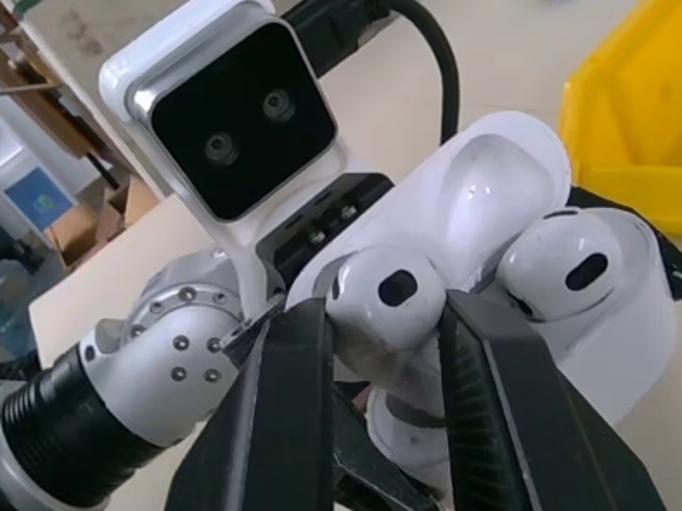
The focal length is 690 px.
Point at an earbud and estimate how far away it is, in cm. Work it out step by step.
Pixel: (563, 262)
Opposite edges: (528, 226), (596, 303)
Apparent span = √((596 - 528)² + (303 - 226)²) = 103 px
Physical span ≈ 2.0 cm
Depth = focal length × physical span / apparent span = 690 × 2.0 / 103 = 13.4 cm
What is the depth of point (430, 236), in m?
0.128
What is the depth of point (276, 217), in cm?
19.4
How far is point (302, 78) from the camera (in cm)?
18.0
